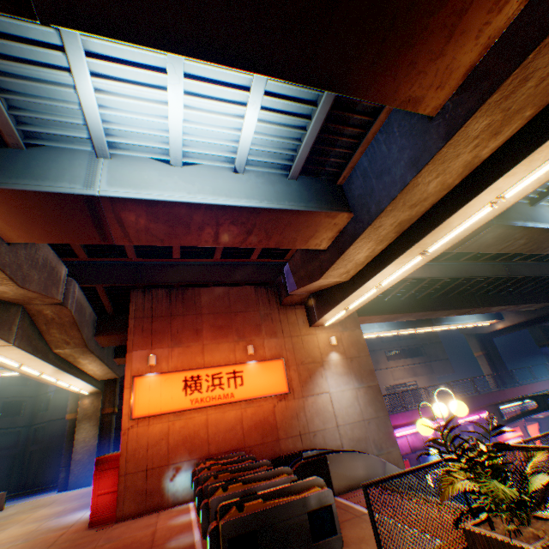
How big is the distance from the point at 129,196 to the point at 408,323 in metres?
29.2

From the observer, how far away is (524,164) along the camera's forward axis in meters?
5.88

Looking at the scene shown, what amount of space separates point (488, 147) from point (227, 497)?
9.48m

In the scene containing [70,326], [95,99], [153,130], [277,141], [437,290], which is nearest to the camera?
[95,99]

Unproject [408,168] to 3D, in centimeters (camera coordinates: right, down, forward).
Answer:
(329, -260, 673)

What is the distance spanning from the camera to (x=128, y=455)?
1034 cm

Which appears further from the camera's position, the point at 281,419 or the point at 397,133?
the point at 281,419

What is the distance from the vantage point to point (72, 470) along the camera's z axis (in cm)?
1934

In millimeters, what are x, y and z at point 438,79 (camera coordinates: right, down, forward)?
(3238, -3846, 5410)

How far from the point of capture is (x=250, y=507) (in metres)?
4.45

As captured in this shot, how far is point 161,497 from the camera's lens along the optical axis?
33.0 ft

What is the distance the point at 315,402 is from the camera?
43.6 ft

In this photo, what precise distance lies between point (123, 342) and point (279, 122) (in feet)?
51.0

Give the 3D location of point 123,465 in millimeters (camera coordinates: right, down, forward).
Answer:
(-5583, 7078, 10180)

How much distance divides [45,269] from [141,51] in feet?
25.7

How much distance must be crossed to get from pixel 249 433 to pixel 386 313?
14.5 meters

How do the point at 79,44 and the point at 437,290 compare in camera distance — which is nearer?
the point at 79,44

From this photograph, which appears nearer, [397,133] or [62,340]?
[397,133]

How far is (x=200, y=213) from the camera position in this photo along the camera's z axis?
767 centimetres

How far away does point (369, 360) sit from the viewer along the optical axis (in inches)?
600

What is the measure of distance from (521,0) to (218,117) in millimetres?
5955

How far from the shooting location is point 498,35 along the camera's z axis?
4887 mm

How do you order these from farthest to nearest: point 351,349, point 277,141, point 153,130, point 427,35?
1. point 351,349
2. point 277,141
3. point 153,130
4. point 427,35
